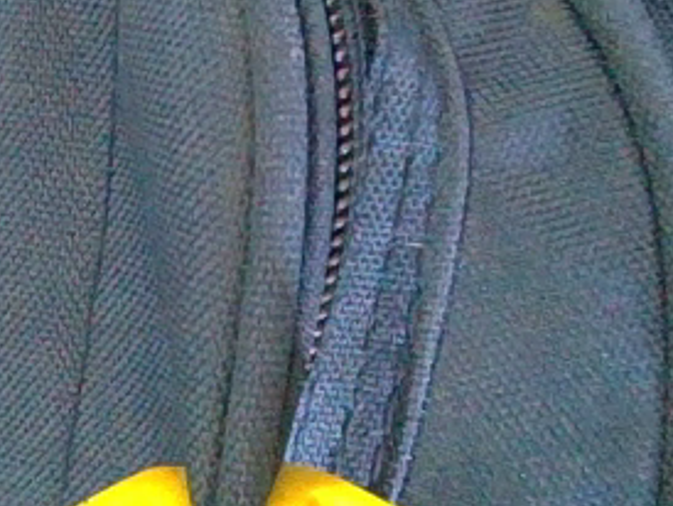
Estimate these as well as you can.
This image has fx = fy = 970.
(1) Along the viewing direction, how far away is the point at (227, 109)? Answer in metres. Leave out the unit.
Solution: 0.095
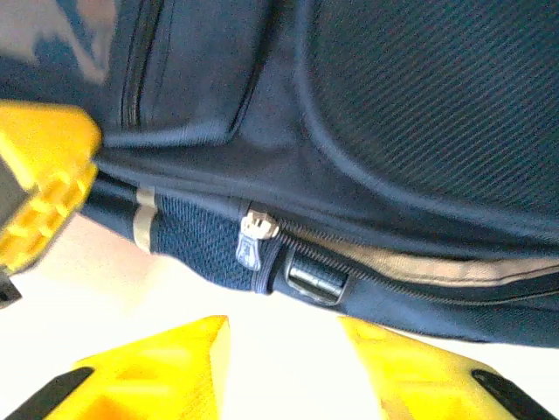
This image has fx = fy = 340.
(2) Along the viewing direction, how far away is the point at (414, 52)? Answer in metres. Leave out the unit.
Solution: 0.100
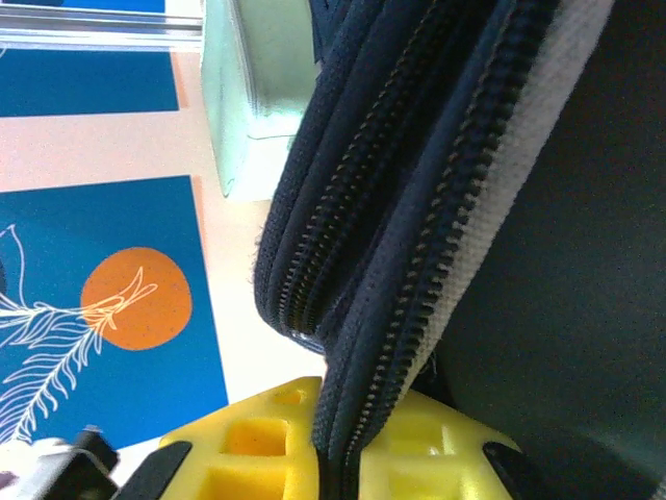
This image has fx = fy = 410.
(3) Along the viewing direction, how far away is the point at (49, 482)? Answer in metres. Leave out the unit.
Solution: 0.161
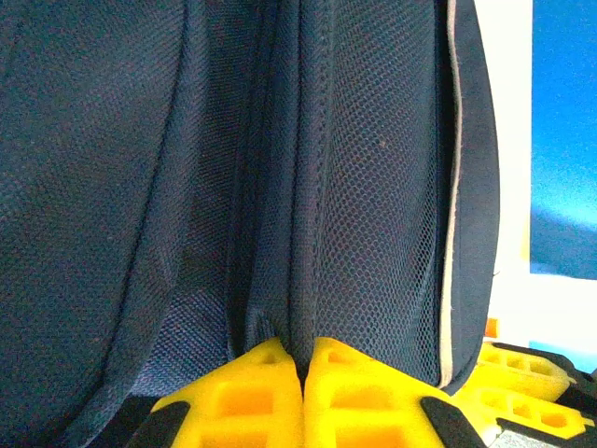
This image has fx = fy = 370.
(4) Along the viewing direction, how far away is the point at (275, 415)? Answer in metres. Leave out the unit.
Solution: 0.059
